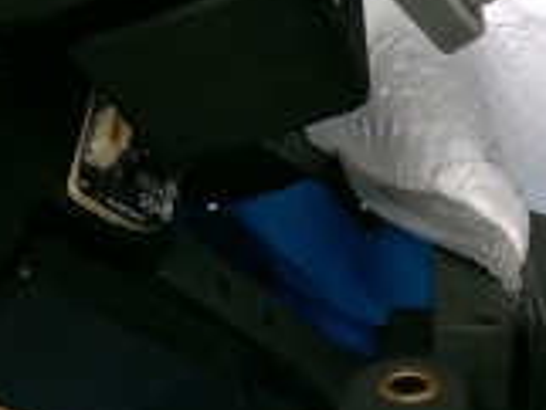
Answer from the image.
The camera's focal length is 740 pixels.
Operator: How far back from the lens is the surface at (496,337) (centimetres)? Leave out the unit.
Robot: 9.0
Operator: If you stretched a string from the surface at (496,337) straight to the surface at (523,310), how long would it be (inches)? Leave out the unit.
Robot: 0.4
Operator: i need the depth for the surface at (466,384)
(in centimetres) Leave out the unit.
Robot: 8.1
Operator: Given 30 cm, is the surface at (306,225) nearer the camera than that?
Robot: yep
